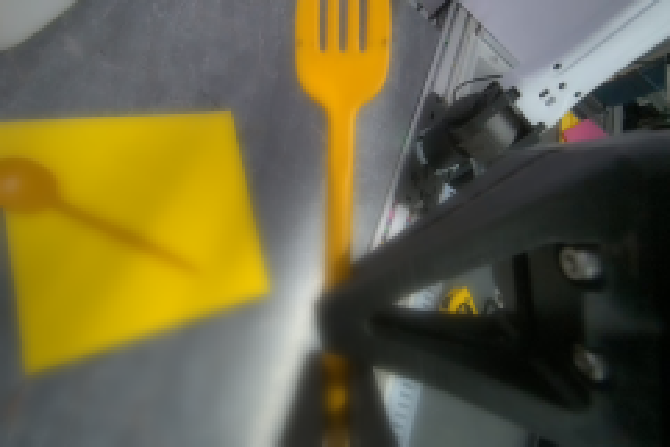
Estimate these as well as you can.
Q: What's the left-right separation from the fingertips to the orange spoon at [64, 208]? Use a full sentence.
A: Centering the tool tip on the orange spoon at [64, 208] calls for a sideways translation of 23.6 cm left.
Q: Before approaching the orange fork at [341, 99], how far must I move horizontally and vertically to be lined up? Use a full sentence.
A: Aiming the tool tip at the orange fork at [341, 99] without moving forward requires 0.4 cm right and 7.9 cm up.
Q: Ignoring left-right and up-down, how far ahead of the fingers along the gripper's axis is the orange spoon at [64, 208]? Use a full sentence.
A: To be level with the orange spoon at [64, 208], the gripper must still advance 16.0 cm.
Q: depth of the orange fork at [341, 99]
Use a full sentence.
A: Looking through the camera, the orange fork at [341, 99] is about 8.5 cm away.
